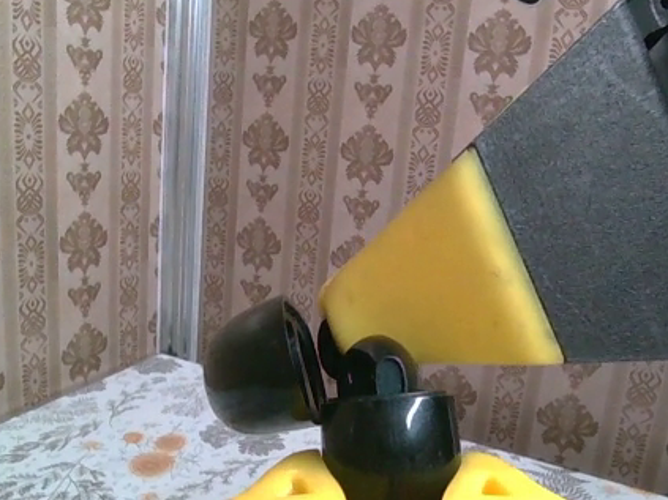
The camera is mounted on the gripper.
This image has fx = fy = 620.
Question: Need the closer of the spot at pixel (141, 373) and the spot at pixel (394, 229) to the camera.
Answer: The spot at pixel (394, 229).

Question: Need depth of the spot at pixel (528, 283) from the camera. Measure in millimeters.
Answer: 87mm.

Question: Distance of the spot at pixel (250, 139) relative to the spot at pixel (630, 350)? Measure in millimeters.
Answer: 755mm.

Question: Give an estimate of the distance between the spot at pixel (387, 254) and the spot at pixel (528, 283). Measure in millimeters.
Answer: 22mm.

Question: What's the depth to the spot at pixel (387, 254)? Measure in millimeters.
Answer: 97mm.

